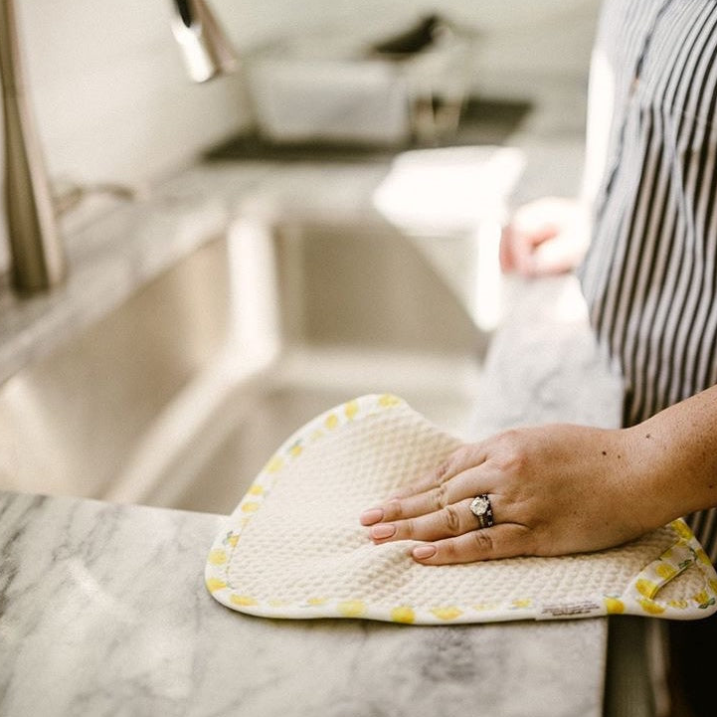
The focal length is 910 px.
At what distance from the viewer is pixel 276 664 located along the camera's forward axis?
0.51m

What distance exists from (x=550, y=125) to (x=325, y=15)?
686mm

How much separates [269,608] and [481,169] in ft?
3.42

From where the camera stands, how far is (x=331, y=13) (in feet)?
6.80

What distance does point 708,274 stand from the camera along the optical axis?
772mm

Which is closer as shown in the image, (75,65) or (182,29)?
(182,29)

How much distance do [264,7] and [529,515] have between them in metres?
1.45

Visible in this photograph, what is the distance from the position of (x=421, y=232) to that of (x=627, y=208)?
0.48 metres

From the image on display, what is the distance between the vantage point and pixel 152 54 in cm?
142

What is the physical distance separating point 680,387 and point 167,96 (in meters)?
1.00

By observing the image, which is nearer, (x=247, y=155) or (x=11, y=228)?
(x=11, y=228)

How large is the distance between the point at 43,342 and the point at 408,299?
55 centimetres

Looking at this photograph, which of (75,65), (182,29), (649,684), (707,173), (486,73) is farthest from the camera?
(486,73)

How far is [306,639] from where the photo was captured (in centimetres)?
53

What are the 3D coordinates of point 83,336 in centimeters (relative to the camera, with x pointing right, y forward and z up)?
(-32, 104, 3)

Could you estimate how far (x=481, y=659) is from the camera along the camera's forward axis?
52 cm

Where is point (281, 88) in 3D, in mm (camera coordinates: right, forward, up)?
(-131, 1550, 463)

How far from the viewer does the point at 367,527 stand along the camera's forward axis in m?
0.63

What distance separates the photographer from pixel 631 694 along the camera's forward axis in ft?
1.81

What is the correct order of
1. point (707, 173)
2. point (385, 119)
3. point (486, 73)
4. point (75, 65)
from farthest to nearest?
point (486, 73), point (385, 119), point (75, 65), point (707, 173)

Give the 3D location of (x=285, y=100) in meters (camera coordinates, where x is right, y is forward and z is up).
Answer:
(-0.13, 1.56, 0.44)

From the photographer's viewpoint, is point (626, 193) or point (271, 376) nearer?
point (626, 193)

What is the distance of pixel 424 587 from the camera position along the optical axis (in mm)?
570
